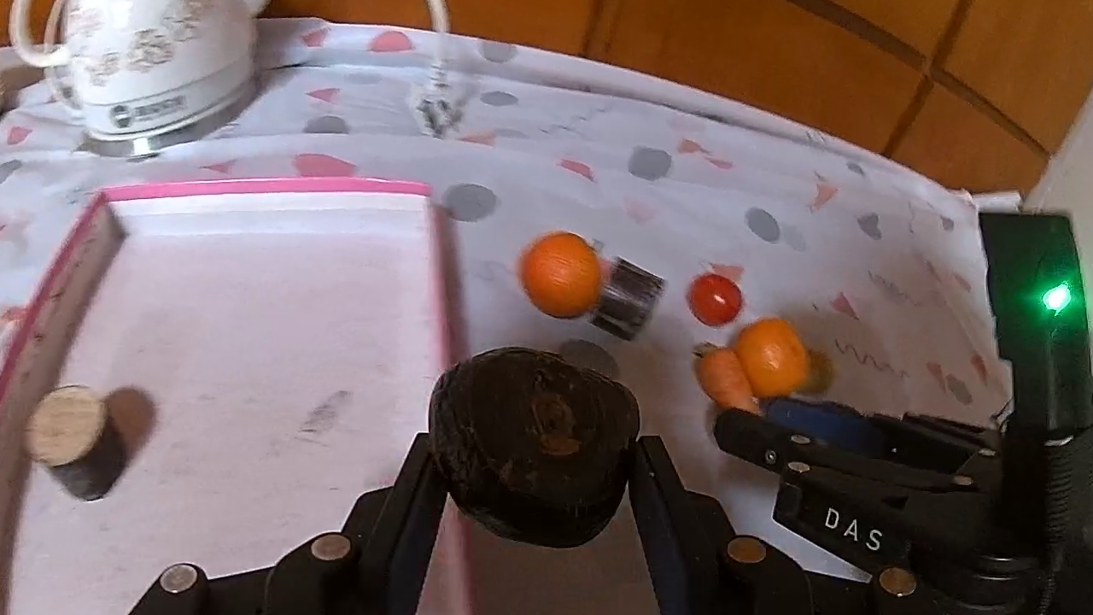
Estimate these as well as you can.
Someone meant to say 'the left one' of the dark round fruit at pixel [533, 436] and the glazed white ceramic kettle, as the camera sees them, but said 'the right one' by mistake. Which did they intend, the glazed white ceramic kettle or the dark round fruit at pixel [533, 436]?

The glazed white ceramic kettle

If the glazed white ceramic kettle is tapped gently on its left side as the camera sees it, so it shifts a bit, are the dark round fruit at pixel [533, 436] and the glazed white ceramic kettle further apart or closer together afterwards?

Closer together

Which of the glazed white ceramic kettle or the dark round fruit at pixel [533, 436] could the wrist camera touch with a longer straight move?

The glazed white ceramic kettle

Using top-left origin pixel coordinates, which of the dark round fruit at pixel [533, 436] or the glazed white ceramic kettle has the minimum vertical coordinate?

The glazed white ceramic kettle

If the photo is trimmed a little at a time from the top, which of the dark round fruit at pixel [533, 436] or the glazed white ceramic kettle gets cut off first?

The glazed white ceramic kettle

